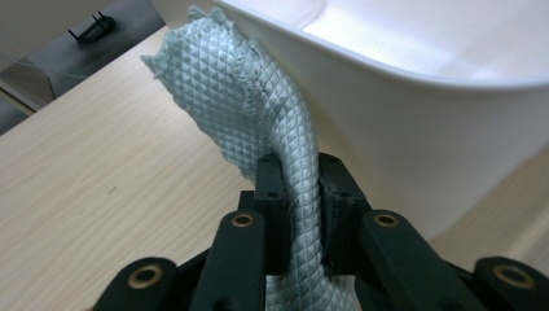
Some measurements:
[INFO] range the pale blue-green quilted cloth at 259,110 to point 57,73 (inches): 84.6
[INFO] point 351,26 distance to camera (inches): 11.1
[INFO] point 188,184 distance from lens (inches): 9.6
[INFO] Euclidean point 547,178–point 464,222 (inches): 2.4
[INFO] the pale blue-green quilted cloth at 259,110 distance to camera (inches): 3.7
[INFO] nearest to cam (point 547,178|point 57,73): point 547,178
[INFO] point 391,26 depth from viewpoint (inches): 10.5
